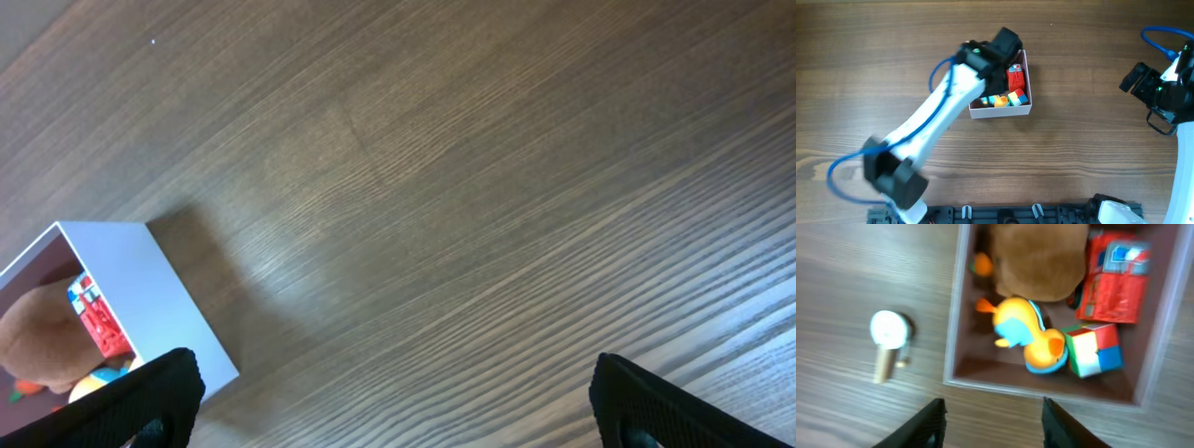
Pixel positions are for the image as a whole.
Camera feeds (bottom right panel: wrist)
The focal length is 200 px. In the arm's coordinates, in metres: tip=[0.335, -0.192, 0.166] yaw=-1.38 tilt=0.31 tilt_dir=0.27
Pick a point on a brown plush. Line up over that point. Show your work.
Brown plush: pixel (1041, 258)
Spot straight below the gripper: (997, 341)
Offset right in the picture ≈ 0.039 m
Offset up in the picture ≈ 0.090 m
Picture right, in the arm's axes = (cos(yaw), sin(yaw)) = (cos(-1.38), sin(-1.38)) = (0.190, -0.982)
Picture up, in the arm's axes = (-sin(yaw), cos(yaw)) = (0.982, 0.190)
Move = offset right × picture right + offset up × picture up = 0.039 × (0.190, -0.982) + 0.090 × (0.982, 0.190) = (0.096, -0.021) m
New position = tip + move = (0.335, -0.192) + (0.096, -0.021) = (0.431, -0.213) m
Distance to move = √(0.096² + (-0.021)²) = 0.098 m
Lined up before the move (within 0.02 m)? 0.098 ≥ 0.02, so no
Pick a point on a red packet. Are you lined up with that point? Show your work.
Red packet: pixel (1113, 280)
Spot straight below the gripper: (997, 341)
Offset right in the picture ≈ 0.111 m
Offset up in the picture ≈ 0.074 m
Picture right, in the arm's axes = (cos(yaw), sin(yaw)) = (cos(-1.38), sin(-1.38)) = (0.190, -0.982)
Picture up, in the arm's axes = (-sin(yaw), cos(yaw)) = (0.982, 0.190)
Move = offset right × picture right + offset up × picture up = 0.111 × (0.190, -0.982) + 0.074 × (0.982, 0.190) = (0.094, -0.095) m
New position = tip + move = (0.335, -0.192) + (0.094, -0.095) = (0.429, -0.287) m
Distance to move = √(0.094² + (-0.095)²) = 0.134 m
Lined up (within 0.02 m)? 0.134 ≥ 0.02, so no
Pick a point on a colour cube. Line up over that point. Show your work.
Colour cube: pixel (1094, 350)
Spot straight below the gripper: (997, 341)
Offset right in the picture ≈ 0.107 m
Offset up in the picture ≈ 0.002 m
Picture right, in the arm's axes = (cos(yaw), sin(yaw)) = (cos(-1.38), sin(-1.38)) = (0.190, -0.982)
Picture up, in the arm's axes = (-sin(yaw), cos(yaw)) = (0.982, 0.190)
Move = offset right × picture right + offset up × picture up = 0.107 × (0.190, -0.982) + 0.002 × (0.982, 0.190) = (0.022, -0.105) m
New position = tip + move = (0.335, -0.192) + (0.022, -0.105) = (0.357, -0.297) m
Distance to move = √(0.022² + (-0.105)²) = 0.107 m
Lined up before the move (within 0.02 m)? 0.107 ≥ 0.02, so no
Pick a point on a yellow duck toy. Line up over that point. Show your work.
Yellow duck toy: pixel (1029, 336)
Spot straight below the gripper: (997, 341)
Offset right in the picture ≈ 0.036 m
Offset up in the picture ≈ 0.016 m
Picture right, in the arm's axes = (cos(yaw), sin(yaw)) = (cos(-1.38), sin(-1.38)) = (0.190, -0.982)
Picture up, in the arm's axes = (-sin(yaw), cos(yaw)) = (0.982, 0.190)
Move = offset right × picture right + offset up × picture up = 0.036 × (0.190, -0.982) + 0.016 × (0.982, 0.190) = (0.023, -0.032) m
New position = tip + move = (0.335, -0.192) + (0.023, -0.032) = (0.358, -0.224) m
Distance to move = √(0.023² + (-0.032)²) = 0.039 m
Lined up before the move (within 0.02 m)? 0.039 ≥ 0.02, so no
